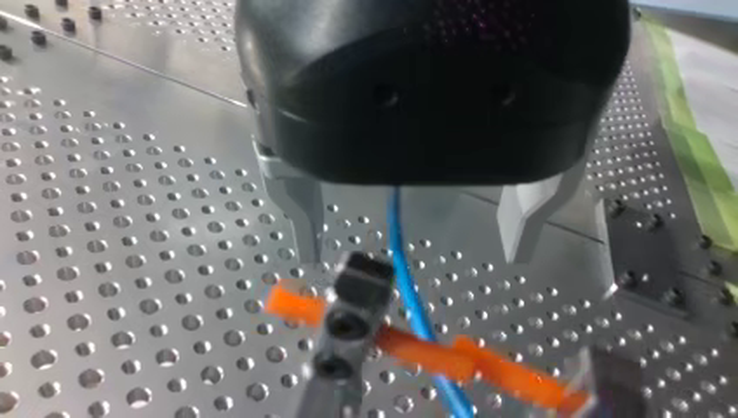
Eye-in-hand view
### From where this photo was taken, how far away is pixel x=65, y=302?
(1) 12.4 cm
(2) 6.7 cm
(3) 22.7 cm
(3) 22.7 cm

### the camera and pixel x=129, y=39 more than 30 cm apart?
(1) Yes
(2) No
(1) Yes

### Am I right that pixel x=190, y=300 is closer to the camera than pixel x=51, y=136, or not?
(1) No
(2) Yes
(2) Yes

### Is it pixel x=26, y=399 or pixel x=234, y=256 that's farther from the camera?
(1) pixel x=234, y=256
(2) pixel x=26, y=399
(1) pixel x=234, y=256

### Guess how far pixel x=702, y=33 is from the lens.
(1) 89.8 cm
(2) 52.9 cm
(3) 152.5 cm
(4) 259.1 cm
(1) 89.8 cm

